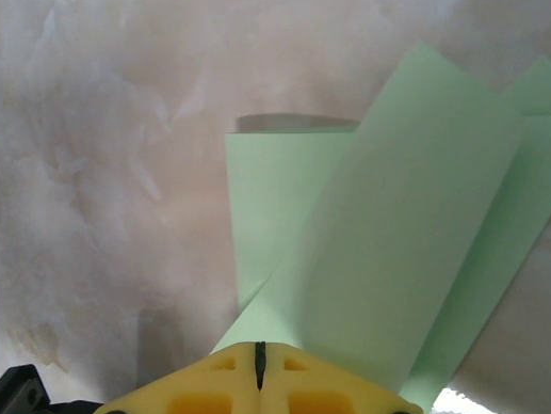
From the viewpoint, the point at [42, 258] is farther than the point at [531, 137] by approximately 133 millimetres.
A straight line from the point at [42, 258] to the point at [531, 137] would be 215 millimetres long.
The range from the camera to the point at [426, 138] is 84 millimetres.
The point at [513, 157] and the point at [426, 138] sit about 15 millimetres from each other.
